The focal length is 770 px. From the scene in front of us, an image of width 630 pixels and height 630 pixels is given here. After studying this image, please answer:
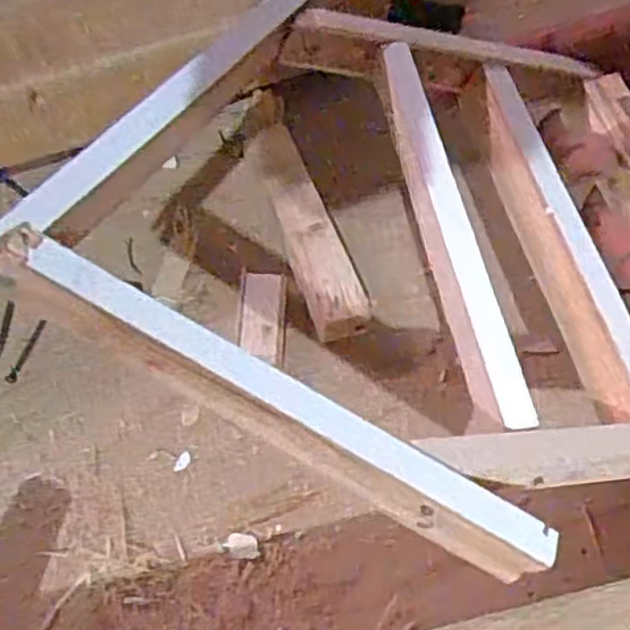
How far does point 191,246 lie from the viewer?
0.322m

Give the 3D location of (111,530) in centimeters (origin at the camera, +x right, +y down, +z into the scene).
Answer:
(-6.9, 7.3, 26.0)

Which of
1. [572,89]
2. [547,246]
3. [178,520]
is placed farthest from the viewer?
[572,89]

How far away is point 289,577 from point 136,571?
0.165 ft

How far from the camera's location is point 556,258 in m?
0.235

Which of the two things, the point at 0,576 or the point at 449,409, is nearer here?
the point at 0,576

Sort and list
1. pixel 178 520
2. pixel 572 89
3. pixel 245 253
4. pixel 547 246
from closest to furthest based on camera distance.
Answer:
1. pixel 547 246
2. pixel 178 520
3. pixel 572 89
4. pixel 245 253

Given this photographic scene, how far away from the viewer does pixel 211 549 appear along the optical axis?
0.851 ft

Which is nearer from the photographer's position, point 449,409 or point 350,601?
point 350,601

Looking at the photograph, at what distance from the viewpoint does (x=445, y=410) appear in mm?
291

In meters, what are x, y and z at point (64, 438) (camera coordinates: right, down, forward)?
(-0.090, 0.045, 0.277)

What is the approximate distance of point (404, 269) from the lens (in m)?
0.325

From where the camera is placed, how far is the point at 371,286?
31.9 centimetres

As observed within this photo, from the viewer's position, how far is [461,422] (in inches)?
11.33

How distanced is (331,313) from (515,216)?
0.081 m

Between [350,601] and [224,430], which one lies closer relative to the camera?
[350,601]

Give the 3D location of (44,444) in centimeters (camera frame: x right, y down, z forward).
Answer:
(-9.7, 4.6, 27.6)

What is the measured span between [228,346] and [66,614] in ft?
0.435

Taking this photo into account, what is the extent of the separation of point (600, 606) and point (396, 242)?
6.85 inches

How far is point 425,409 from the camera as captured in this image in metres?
0.291

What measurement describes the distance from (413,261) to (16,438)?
0.563ft

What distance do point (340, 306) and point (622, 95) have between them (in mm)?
126

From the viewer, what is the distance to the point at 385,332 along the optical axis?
30.8 cm
